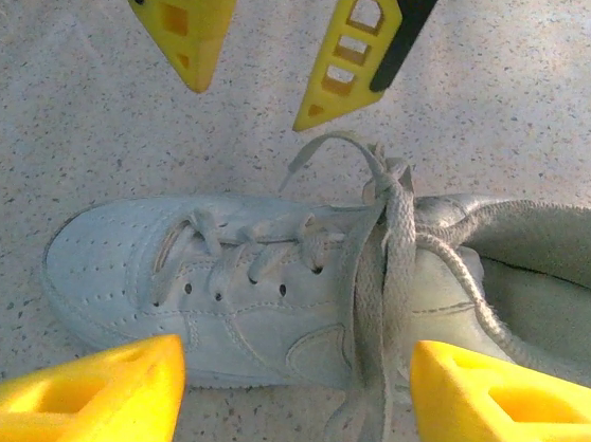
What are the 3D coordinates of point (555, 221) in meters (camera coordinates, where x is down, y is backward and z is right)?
(0.000, -0.145, 0.092)

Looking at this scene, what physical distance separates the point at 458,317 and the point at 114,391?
0.084m

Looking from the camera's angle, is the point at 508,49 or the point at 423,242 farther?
the point at 508,49

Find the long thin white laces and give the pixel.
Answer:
(381,234)

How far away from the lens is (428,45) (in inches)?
12.54

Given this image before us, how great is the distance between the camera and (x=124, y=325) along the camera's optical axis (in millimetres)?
165

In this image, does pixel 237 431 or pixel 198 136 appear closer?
pixel 237 431

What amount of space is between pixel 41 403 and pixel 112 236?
123mm

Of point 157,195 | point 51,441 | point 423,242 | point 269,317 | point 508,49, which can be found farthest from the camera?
point 508,49

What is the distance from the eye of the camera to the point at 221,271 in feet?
0.469

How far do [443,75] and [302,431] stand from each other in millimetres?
255

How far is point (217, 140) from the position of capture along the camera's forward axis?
285mm

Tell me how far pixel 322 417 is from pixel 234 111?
0.208 m

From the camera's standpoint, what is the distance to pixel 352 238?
12.1 cm

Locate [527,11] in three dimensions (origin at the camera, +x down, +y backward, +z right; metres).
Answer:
(-0.172, -0.332, 0.190)

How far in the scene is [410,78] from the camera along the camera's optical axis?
0.990ft

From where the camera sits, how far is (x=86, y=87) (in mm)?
322

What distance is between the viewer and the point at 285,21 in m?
0.347
